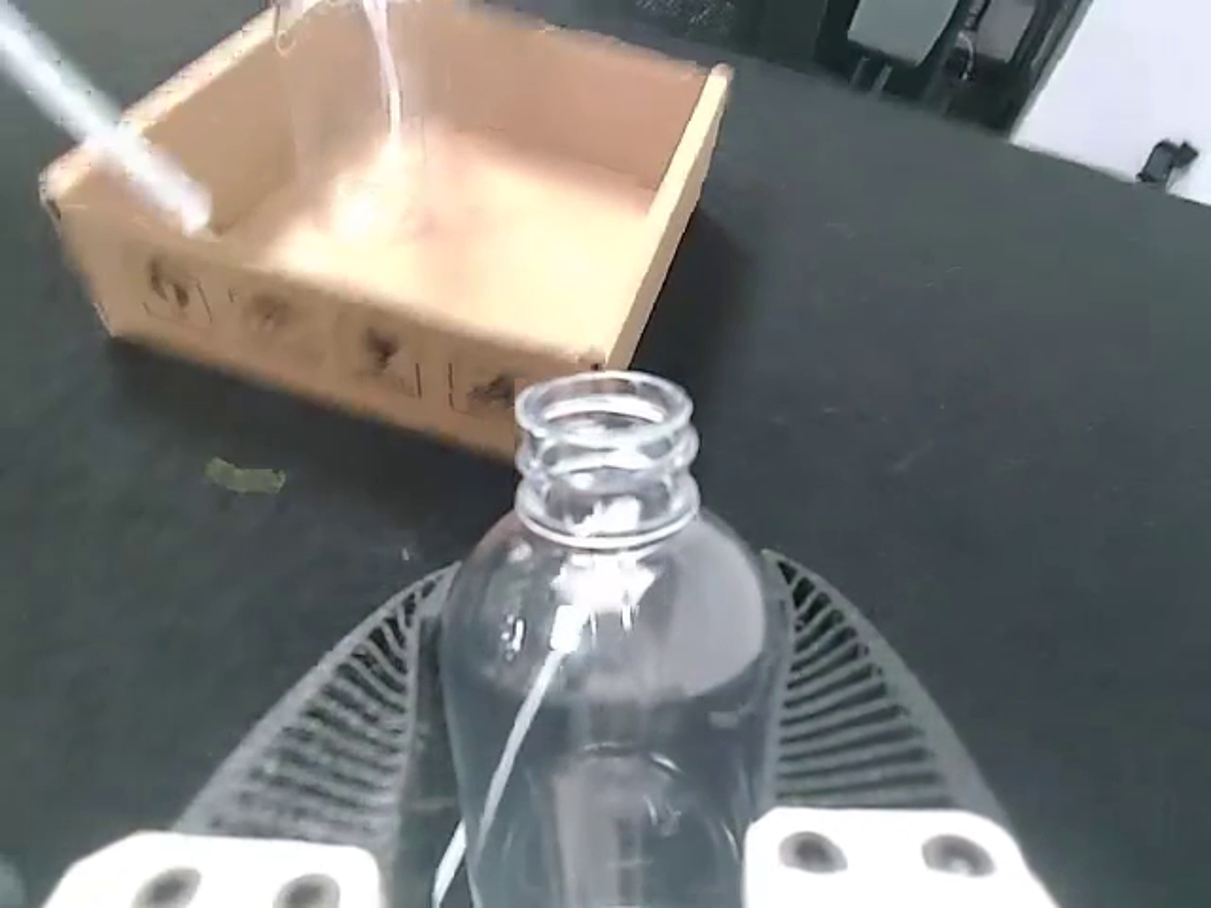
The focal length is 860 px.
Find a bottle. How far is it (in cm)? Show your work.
Pixel: (615, 625)
Opposite edges: (441, 640), (784, 640)
Span in pixels = 784 - 441 = 343 px
True span ≈ 4.2 cm
Depth = focal length * true span / span in pixels = 860 * 4.2 / 343 = 10.5 cm
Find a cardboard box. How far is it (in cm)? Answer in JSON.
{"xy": [574, 137], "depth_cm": 31.7}
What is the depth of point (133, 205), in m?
0.239
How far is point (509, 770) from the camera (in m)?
0.100
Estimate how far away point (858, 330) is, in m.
0.285
